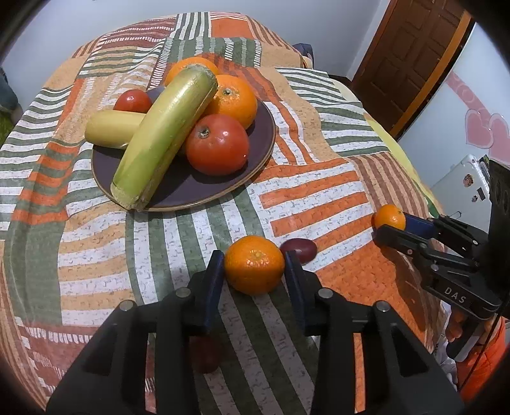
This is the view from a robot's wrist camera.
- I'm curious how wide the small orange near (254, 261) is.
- 1.4 in
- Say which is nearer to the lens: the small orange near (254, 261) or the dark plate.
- The small orange
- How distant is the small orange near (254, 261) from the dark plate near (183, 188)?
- 3.4 in
